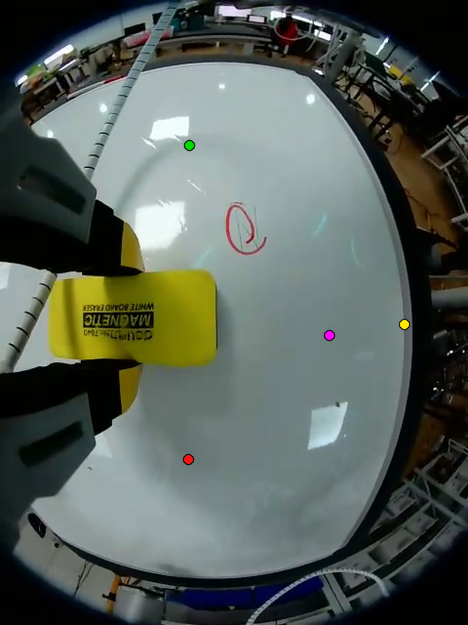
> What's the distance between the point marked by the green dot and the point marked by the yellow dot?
24.7 cm
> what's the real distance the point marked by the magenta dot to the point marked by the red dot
13.6 cm
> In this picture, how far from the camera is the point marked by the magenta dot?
13.2 cm
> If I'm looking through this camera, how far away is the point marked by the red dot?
12.4 cm
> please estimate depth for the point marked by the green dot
12.7 cm
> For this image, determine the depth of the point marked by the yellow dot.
13.8 cm
